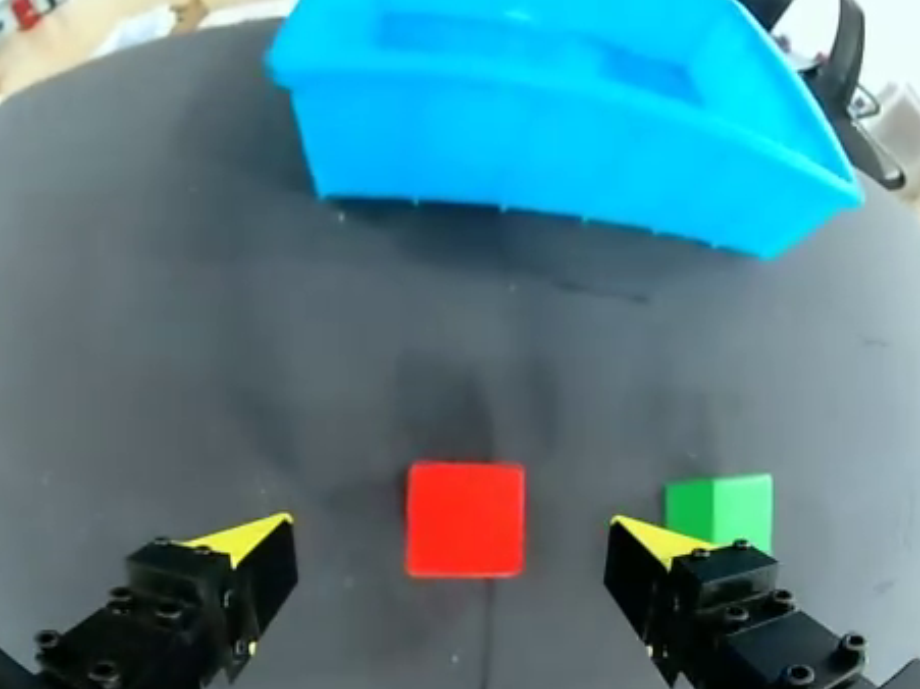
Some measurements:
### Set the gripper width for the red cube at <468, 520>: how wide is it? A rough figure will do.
Looks like 3 centimeters.

